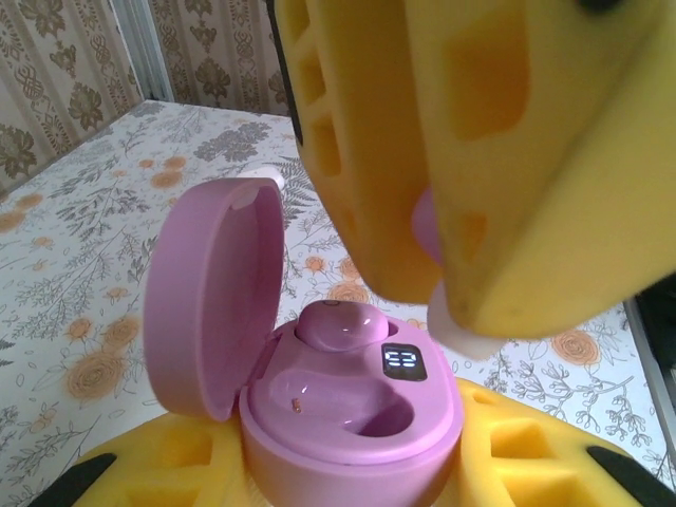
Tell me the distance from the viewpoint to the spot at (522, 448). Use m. 0.068 m.
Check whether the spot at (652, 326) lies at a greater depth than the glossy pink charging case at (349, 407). Yes.
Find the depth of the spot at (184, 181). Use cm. 53.0 cm.
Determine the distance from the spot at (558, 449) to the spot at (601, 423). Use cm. 30.6 cm.
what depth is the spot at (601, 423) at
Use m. 0.303 m.
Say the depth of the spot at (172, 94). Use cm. 76.6 cm.
